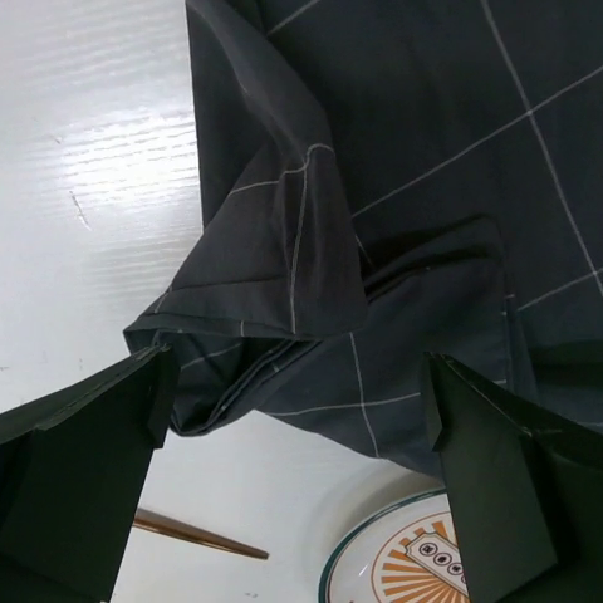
> In the direction the fingers point, how far is the slim copper utensil located at [146, 520] ahead of the jaws, in millimetres? Roughly is fine. Spell it out.
Sixteen millimetres
> To grab the plate located at [400, 558], do I steer left or right?
Right
> How far left or right of the fingertips is the slim copper utensil located at [146, 520], in millimetres? Roughly is fine. Spell it out.
Left: one hundred nine millimetres
> I'd like the distance from the camera to the plate located at [400, 558]. Use millimetres. Roughly is fine. Spell it out.
Three hundred thirty-eight millimetres
